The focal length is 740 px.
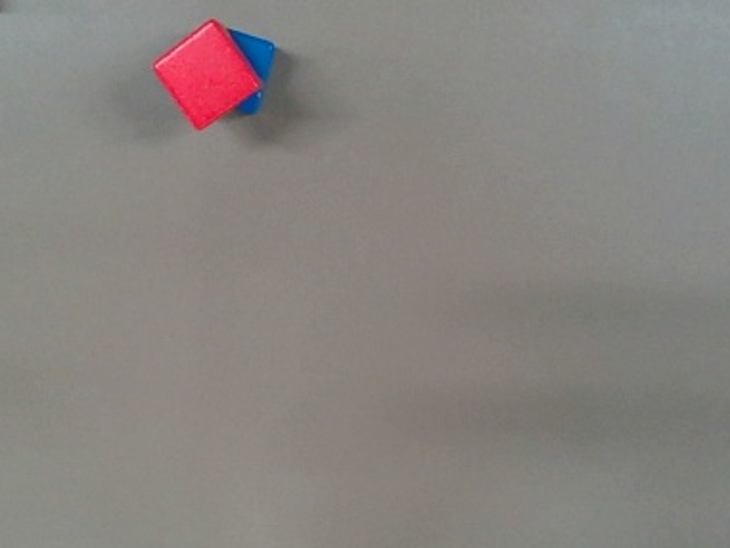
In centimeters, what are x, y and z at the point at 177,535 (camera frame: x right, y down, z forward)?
(-17.0, 23.7, 64.5)

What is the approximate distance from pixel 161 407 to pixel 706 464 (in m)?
0.473

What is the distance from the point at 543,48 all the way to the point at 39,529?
585mm

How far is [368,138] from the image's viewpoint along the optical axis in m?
0.574

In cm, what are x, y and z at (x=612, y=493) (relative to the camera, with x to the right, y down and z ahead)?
(21.7, 19.4, 66.1)

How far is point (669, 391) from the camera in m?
0.640

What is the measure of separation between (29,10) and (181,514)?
430mm

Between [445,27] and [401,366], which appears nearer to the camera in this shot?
[445,27]

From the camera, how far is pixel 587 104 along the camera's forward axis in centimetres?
57.9

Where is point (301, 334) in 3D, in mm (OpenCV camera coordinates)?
(-53, 50, 608)

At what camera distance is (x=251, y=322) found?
1.977 feet

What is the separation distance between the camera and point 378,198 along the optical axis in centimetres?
58.5

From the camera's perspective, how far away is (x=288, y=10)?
54.8 cm

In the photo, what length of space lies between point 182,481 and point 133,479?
0.145 ft

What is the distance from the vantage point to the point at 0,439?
612 millimetres

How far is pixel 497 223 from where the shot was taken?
0.596 m

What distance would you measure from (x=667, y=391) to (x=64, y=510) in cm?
53.6

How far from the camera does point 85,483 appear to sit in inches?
24.71

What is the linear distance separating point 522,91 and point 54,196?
367 millimetres

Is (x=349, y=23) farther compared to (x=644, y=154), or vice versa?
(x=644, y=154)

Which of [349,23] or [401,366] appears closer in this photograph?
[349,23]
